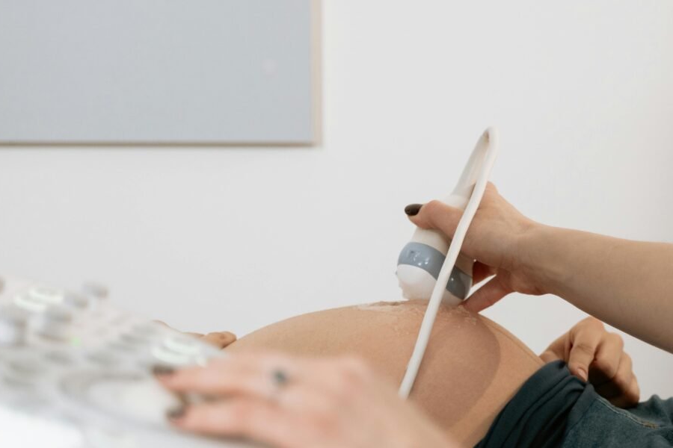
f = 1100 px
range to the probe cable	1093 mm
